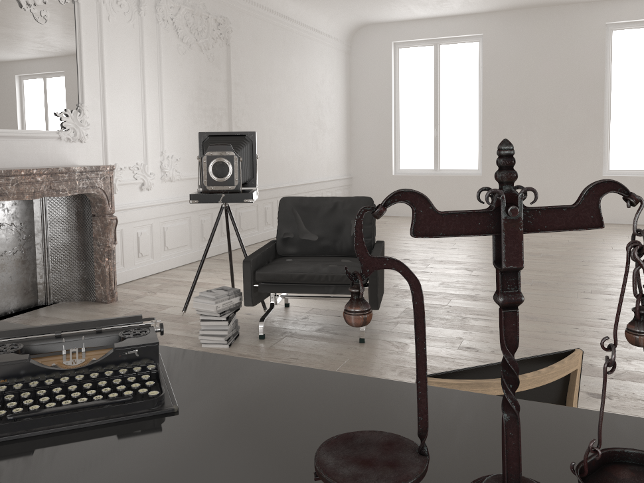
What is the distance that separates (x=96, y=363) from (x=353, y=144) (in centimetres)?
1104

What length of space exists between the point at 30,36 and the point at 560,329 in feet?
16.1

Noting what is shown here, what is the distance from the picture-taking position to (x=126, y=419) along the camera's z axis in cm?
107

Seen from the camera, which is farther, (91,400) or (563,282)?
(563,282)

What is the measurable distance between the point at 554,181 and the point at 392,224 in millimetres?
3033

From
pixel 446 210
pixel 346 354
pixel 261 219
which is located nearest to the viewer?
pixel 346 354

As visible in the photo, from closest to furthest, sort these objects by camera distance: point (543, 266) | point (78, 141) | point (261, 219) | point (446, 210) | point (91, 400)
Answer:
point (91, 400), point (78, 141), point (543, 266), point (261, 219), point (446, 210)

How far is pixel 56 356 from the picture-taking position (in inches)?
48.8

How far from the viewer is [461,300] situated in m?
5.28

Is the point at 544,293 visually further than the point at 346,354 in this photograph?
Yes

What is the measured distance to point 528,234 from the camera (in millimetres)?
9051

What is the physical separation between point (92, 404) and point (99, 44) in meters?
5.32

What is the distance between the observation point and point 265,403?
1.13 metres

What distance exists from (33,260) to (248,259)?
2279mm

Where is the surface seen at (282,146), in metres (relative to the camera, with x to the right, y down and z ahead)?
(-0.63, -1.50, 9.20)

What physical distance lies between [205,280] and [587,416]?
5422 mm

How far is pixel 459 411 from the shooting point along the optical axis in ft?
3.56

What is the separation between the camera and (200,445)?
3.21ft

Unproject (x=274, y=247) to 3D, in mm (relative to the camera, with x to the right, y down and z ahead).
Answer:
(-392, 47, 4867)

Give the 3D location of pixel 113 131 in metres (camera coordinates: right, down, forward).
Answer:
(-2.10, -1.11, 5.85)

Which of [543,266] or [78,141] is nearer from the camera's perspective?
[78,141]

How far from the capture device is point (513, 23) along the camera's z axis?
10.3 meters

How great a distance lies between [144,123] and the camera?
20.5 feet
